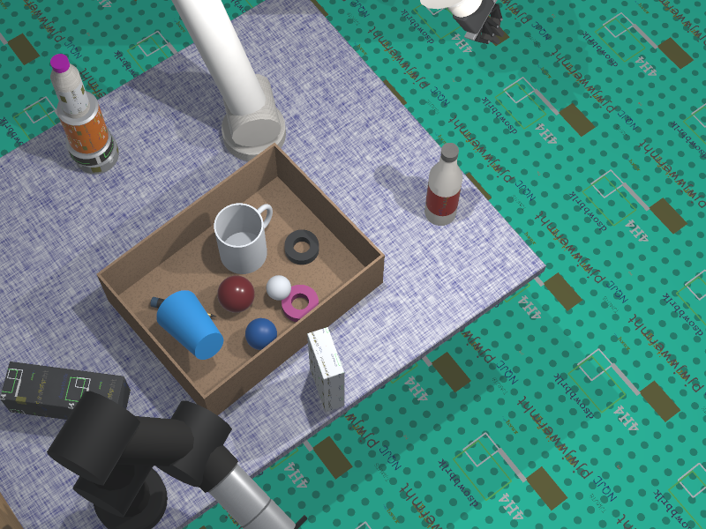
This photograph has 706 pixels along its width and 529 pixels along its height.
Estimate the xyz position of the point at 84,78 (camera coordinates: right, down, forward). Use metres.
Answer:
(-0.715, -0.494, 3.283)

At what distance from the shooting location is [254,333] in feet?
7.07

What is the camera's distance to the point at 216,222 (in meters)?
2.18

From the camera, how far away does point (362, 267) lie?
2268 mm

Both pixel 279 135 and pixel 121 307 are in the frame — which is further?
pixel 279 135

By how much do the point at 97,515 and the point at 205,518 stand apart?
772 millimetres

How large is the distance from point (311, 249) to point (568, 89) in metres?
1.28

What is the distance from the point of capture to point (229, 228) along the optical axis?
2.26 m

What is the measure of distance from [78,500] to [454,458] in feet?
3.42

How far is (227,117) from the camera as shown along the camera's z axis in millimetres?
2298

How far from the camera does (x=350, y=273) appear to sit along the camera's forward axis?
89.09 inches

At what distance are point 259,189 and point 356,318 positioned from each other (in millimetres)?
319

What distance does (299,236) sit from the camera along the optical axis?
2.27m

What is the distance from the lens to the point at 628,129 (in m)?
3.23

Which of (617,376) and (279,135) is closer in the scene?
(279,135)

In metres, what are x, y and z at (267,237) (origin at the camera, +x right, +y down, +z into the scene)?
(-0.158, -0.050, 2.292)

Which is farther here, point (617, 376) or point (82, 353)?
point (617, 376)

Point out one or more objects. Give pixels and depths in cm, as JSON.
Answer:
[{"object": "mug", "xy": [242, 232], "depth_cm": 229.2}, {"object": "box", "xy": [56, 389], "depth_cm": 209.1}]
